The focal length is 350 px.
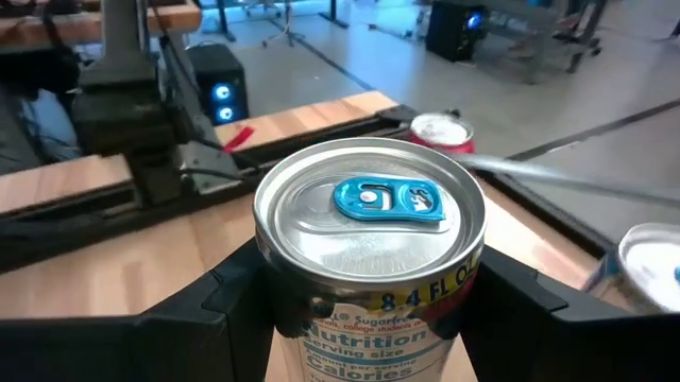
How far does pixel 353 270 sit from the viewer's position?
6.8cm

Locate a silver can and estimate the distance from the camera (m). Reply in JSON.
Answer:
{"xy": [370, 202], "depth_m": 0.082}

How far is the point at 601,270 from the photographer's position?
0.127 metres

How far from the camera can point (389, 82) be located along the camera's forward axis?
2.770m

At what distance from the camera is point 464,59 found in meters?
3.143

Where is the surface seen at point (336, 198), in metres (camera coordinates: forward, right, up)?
(0.082, 0.000, -0.003)

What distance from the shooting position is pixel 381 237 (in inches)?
2.96

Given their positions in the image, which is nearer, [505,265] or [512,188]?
[505,265]

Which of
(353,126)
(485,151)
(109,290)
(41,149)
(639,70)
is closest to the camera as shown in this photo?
(109,290)

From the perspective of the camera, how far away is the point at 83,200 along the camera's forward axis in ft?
1.280

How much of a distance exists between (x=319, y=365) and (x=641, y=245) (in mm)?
129

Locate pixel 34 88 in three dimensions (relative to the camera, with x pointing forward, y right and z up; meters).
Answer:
(1.215, -1.079, 0.355)

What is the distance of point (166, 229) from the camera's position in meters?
0.381

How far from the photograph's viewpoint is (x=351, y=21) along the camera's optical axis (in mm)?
4097

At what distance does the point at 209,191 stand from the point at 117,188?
0.114 m

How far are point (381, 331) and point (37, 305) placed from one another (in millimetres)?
371

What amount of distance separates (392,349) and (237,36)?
411.6 cm
